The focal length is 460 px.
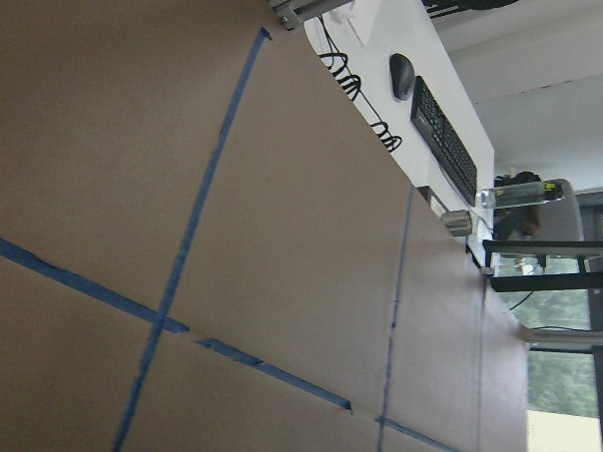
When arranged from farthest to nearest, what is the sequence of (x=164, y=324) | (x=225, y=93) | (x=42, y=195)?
(x=225, y=93) > (x=164, y=324) > (x=42, y=195)

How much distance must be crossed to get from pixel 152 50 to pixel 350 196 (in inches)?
13.18

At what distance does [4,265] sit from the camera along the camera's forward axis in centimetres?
29.5

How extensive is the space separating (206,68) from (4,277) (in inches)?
10.33

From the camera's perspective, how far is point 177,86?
0.42 meters

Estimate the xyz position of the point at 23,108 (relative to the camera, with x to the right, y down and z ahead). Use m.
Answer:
(-0.188, -0.080, 0.314)

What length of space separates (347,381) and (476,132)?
1209 millimetres

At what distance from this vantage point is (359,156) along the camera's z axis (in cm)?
68.2

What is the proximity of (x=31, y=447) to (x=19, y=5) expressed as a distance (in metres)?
0.29

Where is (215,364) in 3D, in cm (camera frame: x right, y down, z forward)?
(-7.9, 12.7, 42.5)

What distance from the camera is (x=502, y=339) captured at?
117.9 cm

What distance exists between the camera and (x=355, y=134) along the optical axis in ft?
2.23

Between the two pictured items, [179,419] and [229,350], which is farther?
[229,350]

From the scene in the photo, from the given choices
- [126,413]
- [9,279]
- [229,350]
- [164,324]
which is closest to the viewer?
[9,279]

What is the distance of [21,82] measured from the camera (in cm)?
31.4

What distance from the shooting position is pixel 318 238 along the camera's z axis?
1.890 ft

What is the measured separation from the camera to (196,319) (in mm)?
412

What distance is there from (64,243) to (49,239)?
10 mm

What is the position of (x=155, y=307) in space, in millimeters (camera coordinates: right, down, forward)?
(-120, 67, 381)

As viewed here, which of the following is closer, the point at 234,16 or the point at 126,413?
the point at 126,413

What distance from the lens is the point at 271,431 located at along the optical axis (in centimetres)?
47.3

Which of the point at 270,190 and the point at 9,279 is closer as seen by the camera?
the point at 9,279

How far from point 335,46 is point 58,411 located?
739 mm
